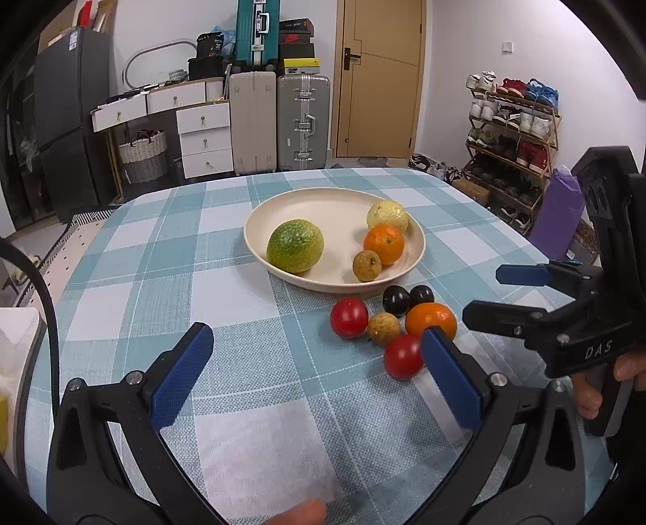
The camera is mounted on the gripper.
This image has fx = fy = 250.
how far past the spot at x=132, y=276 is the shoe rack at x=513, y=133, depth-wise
About 95 cm.
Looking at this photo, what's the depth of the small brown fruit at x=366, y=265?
About 22 cm.
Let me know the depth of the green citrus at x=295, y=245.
About 22 cm.
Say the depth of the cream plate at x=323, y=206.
About 36 cm.
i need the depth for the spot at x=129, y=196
About 146 cm.
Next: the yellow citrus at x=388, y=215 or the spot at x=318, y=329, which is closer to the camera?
The spot at x=318, y=329.
